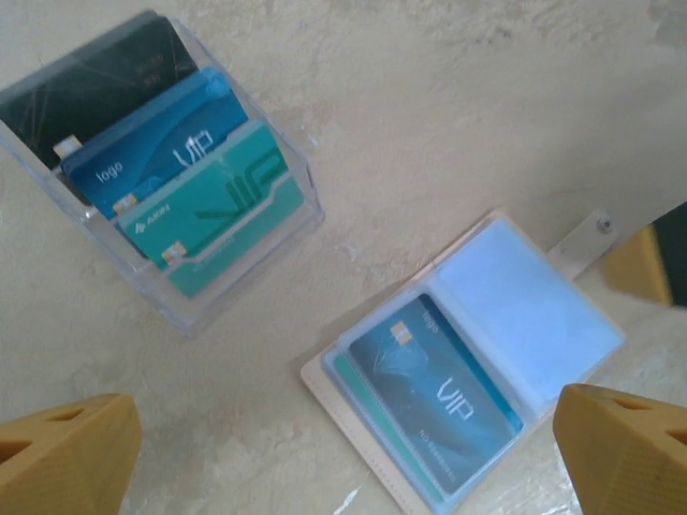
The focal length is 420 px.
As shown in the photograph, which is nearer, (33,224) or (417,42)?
(33,224)

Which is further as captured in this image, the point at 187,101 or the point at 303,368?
the point at 303,368

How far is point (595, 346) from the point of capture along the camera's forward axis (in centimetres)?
24.0

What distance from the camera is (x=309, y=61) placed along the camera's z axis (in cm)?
29.3

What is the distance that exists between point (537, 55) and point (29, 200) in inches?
14.28

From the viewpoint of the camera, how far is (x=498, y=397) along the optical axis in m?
0.22

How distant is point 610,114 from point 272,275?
0.28 meters

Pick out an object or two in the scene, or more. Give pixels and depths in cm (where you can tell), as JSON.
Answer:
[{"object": "clear plastic stand", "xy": [247, 274]}, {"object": "dark-blue card", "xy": [435, 378], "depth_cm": 21.8}]

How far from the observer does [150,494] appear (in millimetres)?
198

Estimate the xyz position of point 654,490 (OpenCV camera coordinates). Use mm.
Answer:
(49, 37, 65)

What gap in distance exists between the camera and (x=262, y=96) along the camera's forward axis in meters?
0.28

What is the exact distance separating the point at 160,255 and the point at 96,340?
0.207 ft

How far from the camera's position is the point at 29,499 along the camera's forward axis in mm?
64

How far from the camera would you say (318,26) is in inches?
12.02

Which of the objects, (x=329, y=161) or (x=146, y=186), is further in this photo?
(x=329, y=161)

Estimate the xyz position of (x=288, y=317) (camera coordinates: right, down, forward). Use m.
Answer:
(-0.028, 0.035, 0.233)

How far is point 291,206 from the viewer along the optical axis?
9.06 inches

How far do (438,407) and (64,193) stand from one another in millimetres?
206
